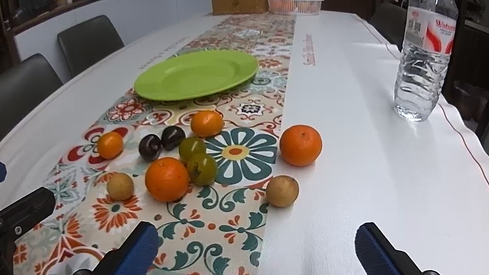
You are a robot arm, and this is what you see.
Q: Does a leftward nudge carry the bottle at pixel 427,46 away from the centre or toward the centre of the image?
A: toward the centre
Q: A person faces the camera. To push the bottle at pixel 427,46 toward the orange fruit at pixel 301,144, which way should they slide it, their right or left?
A: right
